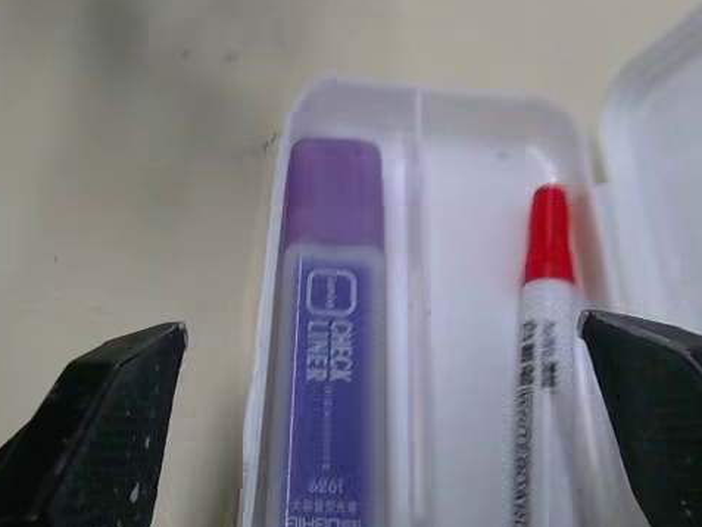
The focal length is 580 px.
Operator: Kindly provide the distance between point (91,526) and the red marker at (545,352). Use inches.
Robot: 4.7
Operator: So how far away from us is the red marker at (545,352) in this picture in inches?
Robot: 5.9
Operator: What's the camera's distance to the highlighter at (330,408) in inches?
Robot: 5.4
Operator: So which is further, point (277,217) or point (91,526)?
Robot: point (277,217)
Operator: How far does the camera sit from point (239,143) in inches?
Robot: 7.1
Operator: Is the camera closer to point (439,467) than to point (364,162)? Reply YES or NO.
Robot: YES.
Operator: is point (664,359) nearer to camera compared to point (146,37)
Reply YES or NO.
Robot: YES.
